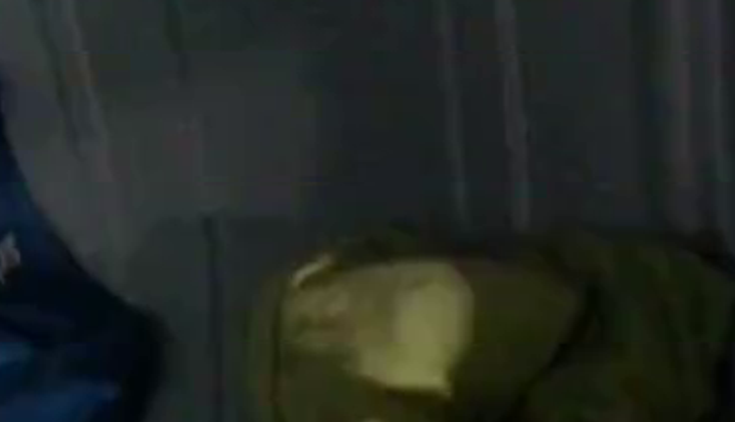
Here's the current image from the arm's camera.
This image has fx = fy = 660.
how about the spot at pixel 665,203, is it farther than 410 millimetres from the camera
No
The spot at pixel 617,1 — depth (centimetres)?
About 20.5 centimetres
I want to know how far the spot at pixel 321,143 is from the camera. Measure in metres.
About 0.231 metres
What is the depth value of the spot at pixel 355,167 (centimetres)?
About 22.8 centimetres
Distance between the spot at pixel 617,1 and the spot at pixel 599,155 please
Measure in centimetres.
About 4.6 centimetres
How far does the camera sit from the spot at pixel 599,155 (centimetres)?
About 21.4 centimetres
